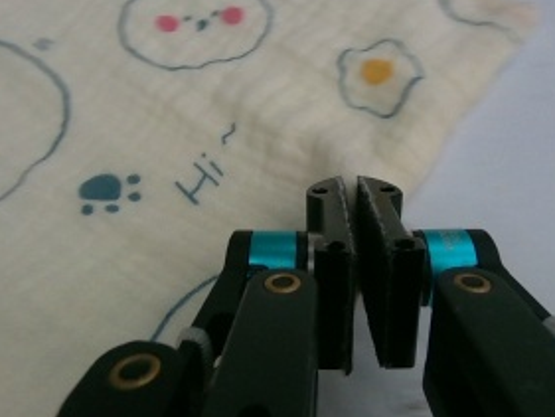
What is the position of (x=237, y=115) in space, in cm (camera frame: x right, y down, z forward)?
(-1.1, -2.6, 12.1)

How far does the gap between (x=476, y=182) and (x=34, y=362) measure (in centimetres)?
12.4

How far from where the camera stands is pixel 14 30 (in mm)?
144

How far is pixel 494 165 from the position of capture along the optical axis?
0.128m

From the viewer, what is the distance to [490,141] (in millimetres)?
132

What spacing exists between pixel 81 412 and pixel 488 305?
0.184 feet

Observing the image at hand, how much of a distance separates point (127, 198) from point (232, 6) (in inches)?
3.23

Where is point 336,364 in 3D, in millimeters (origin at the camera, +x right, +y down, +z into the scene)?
(12, 30, 84)

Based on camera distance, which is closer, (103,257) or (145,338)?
(145,338)

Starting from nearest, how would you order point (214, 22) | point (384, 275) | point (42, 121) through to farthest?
point (384, 275), point (42, 121), point (214, 22)

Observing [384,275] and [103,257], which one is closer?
[384,275]

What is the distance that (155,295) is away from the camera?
0.100 metres

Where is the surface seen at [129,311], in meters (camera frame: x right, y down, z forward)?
(-0.034, 0.024, 0.103)

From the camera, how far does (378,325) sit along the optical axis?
0.083 meters

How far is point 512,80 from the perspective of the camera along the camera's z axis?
14.3 centimetres

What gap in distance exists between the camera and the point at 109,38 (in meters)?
0.144

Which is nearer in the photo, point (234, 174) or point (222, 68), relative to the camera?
point (234, 174)

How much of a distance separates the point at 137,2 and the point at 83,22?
1.9 centimetres

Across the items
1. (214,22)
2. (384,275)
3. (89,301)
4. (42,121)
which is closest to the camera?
(384,275)

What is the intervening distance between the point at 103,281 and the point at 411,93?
10.8 centimetres

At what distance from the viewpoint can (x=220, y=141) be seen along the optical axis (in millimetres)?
116

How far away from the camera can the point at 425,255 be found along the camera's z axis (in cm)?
7.6

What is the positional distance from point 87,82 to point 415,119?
10.4 centimetres
